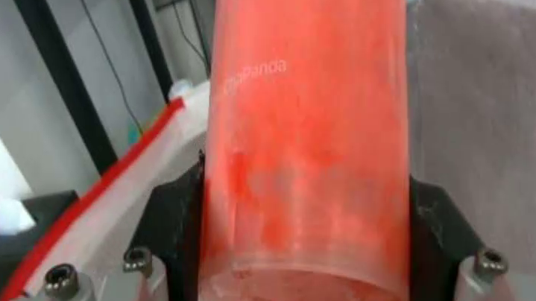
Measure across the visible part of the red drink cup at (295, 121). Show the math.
Physical size: about 5.7 cm
Opposite edges: (209, 121), (407, 121)
Apparent size = 407 - 209 = 198 px
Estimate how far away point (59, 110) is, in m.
0.86
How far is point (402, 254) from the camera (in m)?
0.10
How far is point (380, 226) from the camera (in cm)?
9.2
